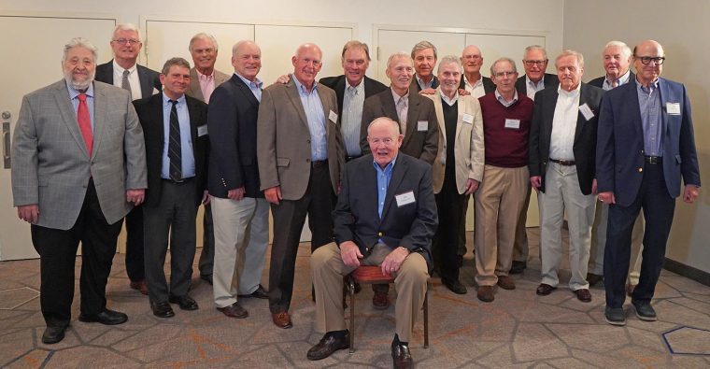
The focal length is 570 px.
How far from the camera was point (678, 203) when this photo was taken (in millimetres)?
4684

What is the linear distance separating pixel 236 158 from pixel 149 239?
32.4 inches

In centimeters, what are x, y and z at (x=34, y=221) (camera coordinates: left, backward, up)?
(179, -318, -21)

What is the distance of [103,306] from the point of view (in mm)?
3580

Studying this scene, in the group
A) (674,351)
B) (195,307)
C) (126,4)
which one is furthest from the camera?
(126,4)

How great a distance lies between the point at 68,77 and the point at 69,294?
4.17 feet

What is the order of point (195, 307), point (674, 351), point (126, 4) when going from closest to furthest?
1. point (674, 351)
2. point (195, 307)
3. point (126, 4)

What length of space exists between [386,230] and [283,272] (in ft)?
2.49

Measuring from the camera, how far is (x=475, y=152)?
400cm

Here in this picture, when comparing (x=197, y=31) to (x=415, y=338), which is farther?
(x=197, y=31)

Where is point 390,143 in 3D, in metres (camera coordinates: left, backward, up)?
(-0.19, -3.11, 0.22)

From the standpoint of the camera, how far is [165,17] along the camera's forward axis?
17.2 feet

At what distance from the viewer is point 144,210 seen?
3.66 metres

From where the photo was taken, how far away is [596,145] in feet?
12.3

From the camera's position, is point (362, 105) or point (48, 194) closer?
point (48, 194)

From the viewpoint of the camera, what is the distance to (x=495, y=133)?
13.3 feet

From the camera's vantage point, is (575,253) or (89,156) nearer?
(89,156)

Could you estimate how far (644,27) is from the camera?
16.3ft

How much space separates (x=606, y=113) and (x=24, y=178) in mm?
3422

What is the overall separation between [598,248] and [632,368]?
151 cm

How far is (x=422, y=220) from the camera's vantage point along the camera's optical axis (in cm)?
316

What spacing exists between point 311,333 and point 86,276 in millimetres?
1419

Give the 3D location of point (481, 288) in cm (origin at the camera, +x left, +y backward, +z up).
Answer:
(-91, -409, -74)
